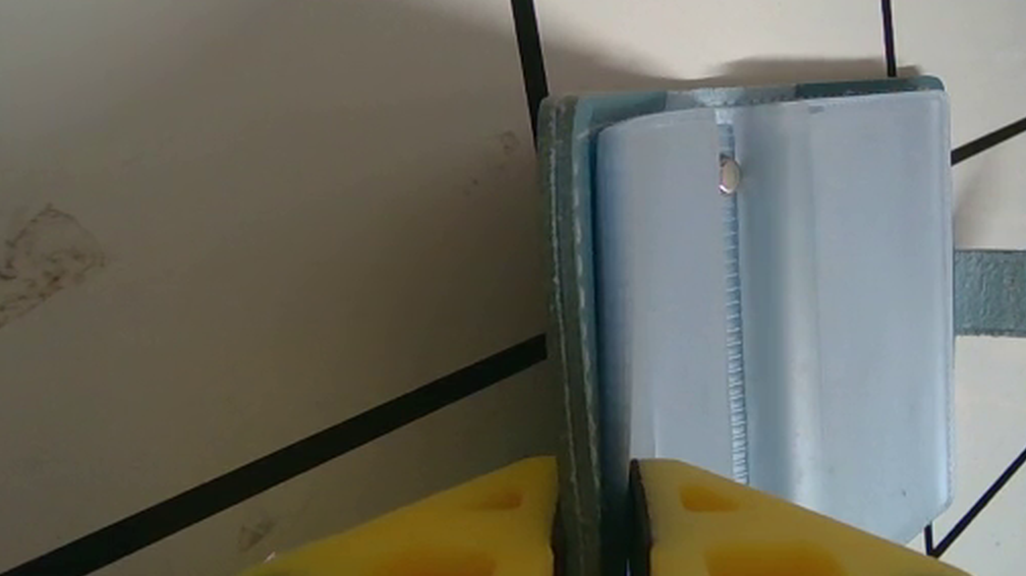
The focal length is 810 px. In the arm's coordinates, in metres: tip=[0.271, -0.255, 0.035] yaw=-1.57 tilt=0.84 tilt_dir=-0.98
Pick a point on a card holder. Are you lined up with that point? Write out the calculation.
Card holder: at (801, 300)
Spot straight below the gripper: (479, 442)
Error right in the picture ≈ 0.053 m
Error up in the picture ≈ 0.017 m
Picture right, in the arm's axes = (cos(yaw), sin(yaw)) = (cos(-1.57), sin(-1.57)) = (0.001, -1.000)
Picture up, in the arm's axes = (-sin(yaw), cos(yaw)) = (1.000, 0.001)
Move = error right × picture right + error up × picture up = 0.053 × (0.001, -1.000) + 0.017 × (1.000, 0.001) = (0.017, -0.053) m
New position = tip + move = (0.271, -0.255) + (0.017, -0.053) = (0.288, -0.308) m
Distance to move = √(0.017² + (-0.053)²) = 0.056 m
Lined up (within 0.02 m)? 0.056 ≥ 0.02, so no
